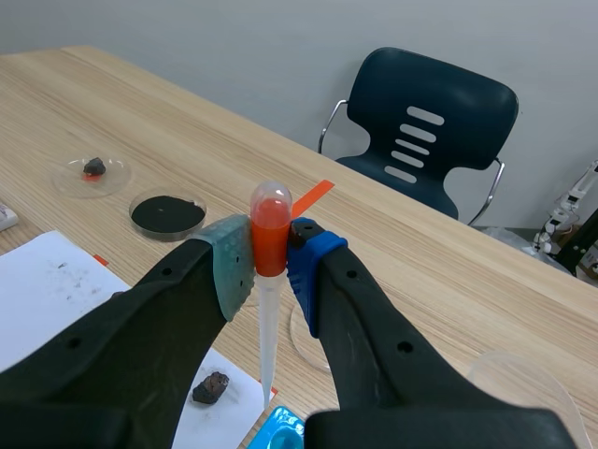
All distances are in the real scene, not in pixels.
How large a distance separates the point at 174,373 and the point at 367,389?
0.042m

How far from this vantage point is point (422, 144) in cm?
110.2

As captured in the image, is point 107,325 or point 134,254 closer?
point 107,325

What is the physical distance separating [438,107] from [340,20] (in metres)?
0.377

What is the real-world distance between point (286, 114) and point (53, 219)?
3.093 feet

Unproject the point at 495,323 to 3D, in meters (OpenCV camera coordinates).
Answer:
(0.221, 0.116, 0.419)

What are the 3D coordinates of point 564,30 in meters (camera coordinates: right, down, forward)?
(0.780, -0.577, 1.082)

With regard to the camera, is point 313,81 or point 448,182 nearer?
point 313,81

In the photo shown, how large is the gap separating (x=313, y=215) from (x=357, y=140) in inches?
32.53

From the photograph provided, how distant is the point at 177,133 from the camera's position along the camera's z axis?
1.944 ft

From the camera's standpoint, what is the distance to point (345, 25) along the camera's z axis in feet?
3.460

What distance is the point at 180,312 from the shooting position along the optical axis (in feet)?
0.264

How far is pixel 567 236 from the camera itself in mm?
1691

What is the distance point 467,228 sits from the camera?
55.0 centimetres

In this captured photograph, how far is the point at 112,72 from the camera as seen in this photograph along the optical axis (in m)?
0.711

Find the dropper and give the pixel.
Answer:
(268, 313)

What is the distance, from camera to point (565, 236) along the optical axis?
1701 mm

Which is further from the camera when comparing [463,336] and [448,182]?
[448,182]
